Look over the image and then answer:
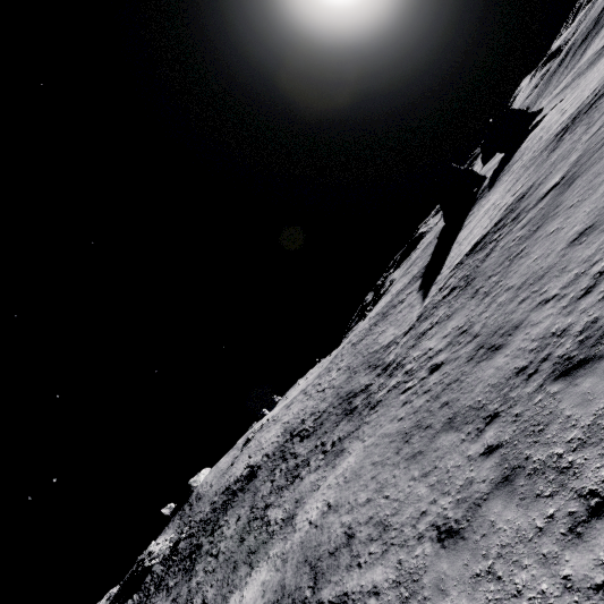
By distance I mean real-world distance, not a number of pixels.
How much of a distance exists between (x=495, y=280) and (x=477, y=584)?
12.9m

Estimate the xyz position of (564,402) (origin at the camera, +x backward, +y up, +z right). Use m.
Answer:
(-6.77, -1.82, 4.68)

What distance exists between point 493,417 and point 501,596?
4.21m

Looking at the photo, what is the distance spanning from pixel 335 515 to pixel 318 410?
67.8 ft

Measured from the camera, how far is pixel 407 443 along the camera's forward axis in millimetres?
12604

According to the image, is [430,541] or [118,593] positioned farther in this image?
[118,593]

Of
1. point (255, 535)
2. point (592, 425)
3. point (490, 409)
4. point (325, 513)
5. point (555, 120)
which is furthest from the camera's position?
point (555, 120)

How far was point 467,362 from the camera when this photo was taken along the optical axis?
12740 mm

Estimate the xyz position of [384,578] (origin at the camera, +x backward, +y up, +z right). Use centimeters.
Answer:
(-817, -624, 184)

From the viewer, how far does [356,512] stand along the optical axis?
12.4 m

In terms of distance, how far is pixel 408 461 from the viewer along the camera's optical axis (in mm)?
11536

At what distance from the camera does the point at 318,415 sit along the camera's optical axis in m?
33.3

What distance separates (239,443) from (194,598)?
131ft

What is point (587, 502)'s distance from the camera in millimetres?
4981

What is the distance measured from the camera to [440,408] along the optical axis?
1210 cm

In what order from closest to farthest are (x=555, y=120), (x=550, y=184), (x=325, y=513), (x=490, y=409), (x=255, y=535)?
(x=490, y=409), (x=325, y=513), (x=550, y=184), (x=255, y=535), (x=555, y=120)

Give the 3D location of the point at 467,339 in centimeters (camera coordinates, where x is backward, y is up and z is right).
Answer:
(-1435, -147, 632)

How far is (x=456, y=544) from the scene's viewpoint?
6893 mm

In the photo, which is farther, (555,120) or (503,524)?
(555,120)

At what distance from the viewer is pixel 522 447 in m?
7.02

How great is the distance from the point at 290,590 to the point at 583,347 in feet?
40.4

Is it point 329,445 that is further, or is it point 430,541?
point 329,445

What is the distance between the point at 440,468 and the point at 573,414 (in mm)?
4112
